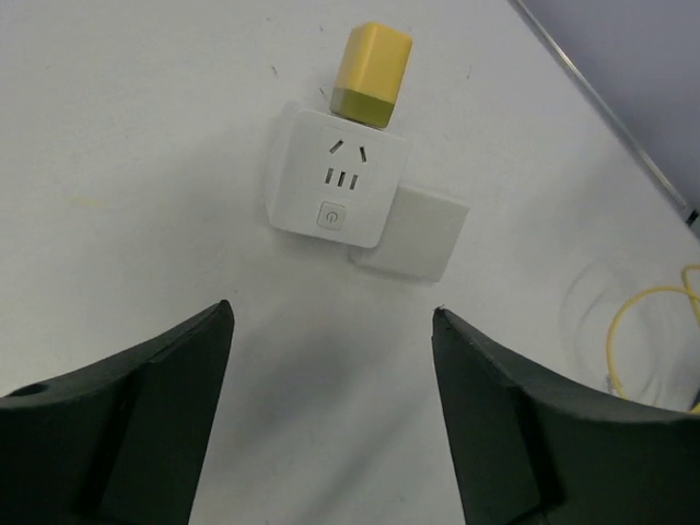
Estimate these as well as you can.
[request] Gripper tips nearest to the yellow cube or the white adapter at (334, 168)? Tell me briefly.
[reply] closer: the white adapter
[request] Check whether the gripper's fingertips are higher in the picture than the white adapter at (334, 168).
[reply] no
